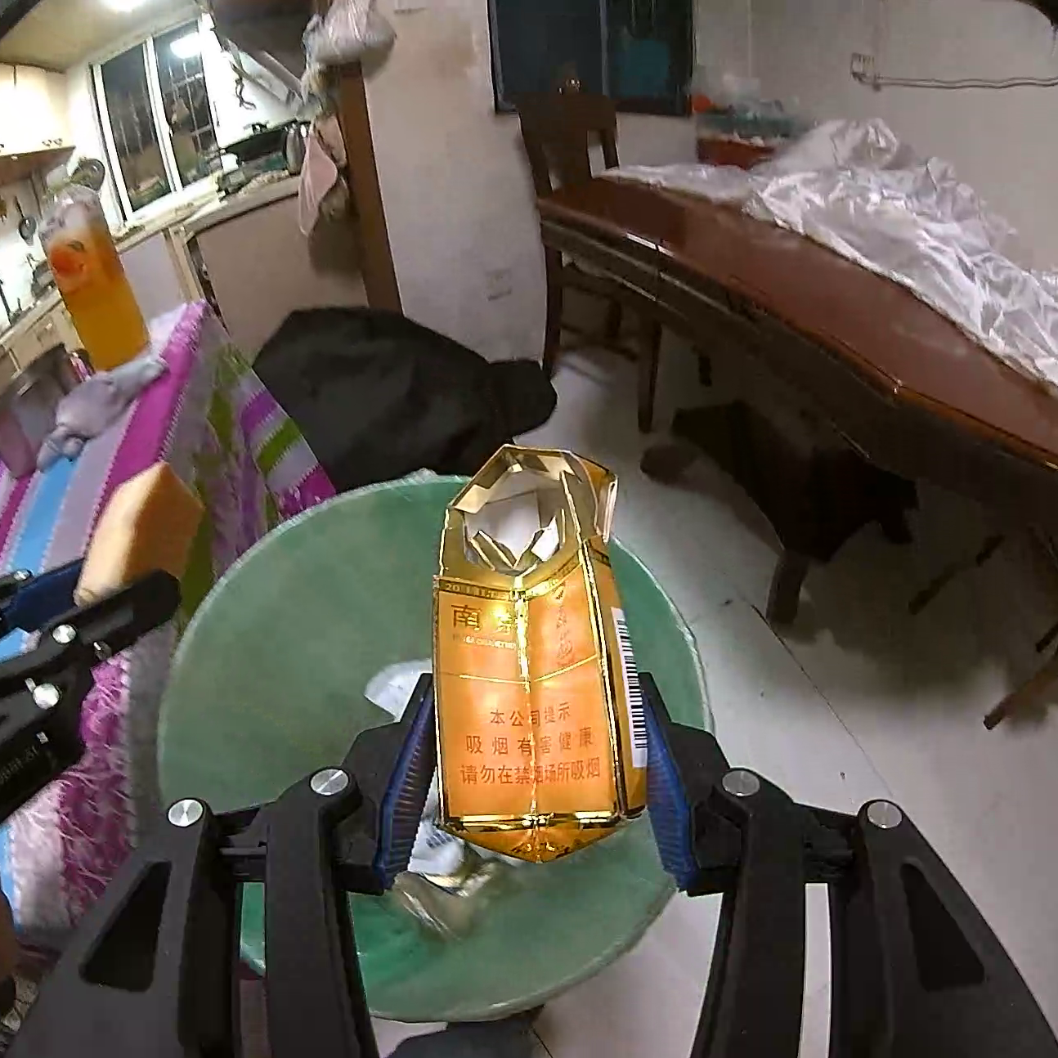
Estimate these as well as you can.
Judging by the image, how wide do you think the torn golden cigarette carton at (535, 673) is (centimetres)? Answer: 4.3 cm
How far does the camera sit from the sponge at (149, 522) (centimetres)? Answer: 13.2 cm
